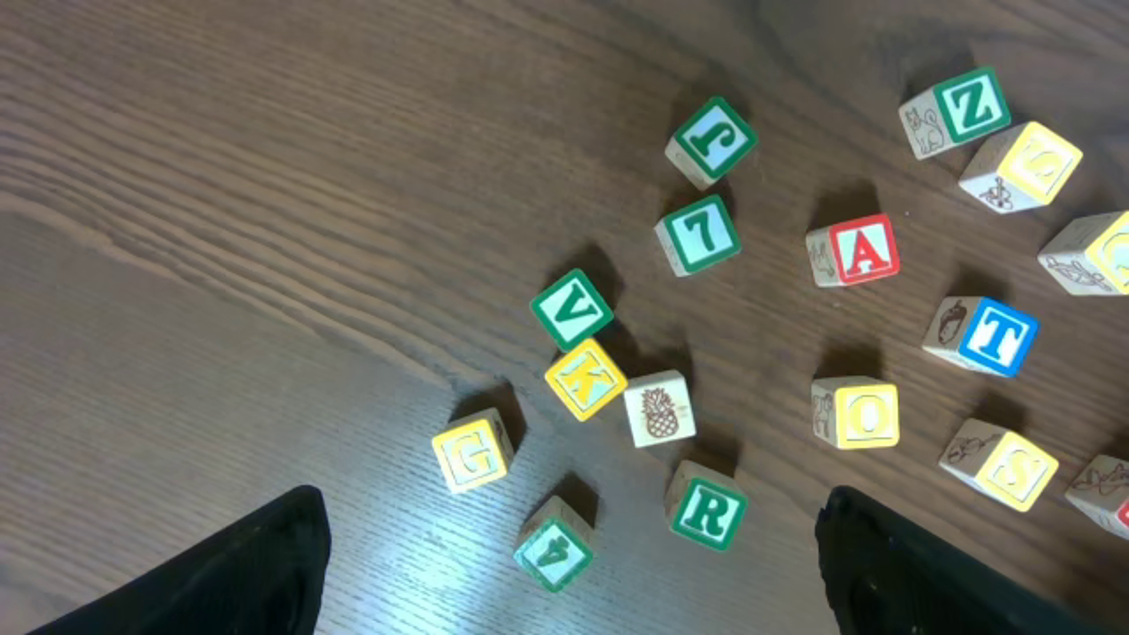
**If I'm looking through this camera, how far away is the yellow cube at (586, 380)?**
276 mm

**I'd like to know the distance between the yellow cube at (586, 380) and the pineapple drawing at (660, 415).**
39 mm

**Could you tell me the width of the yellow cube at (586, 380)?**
30 mm

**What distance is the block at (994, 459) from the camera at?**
272 mm

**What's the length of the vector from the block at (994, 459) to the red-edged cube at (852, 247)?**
123 mm

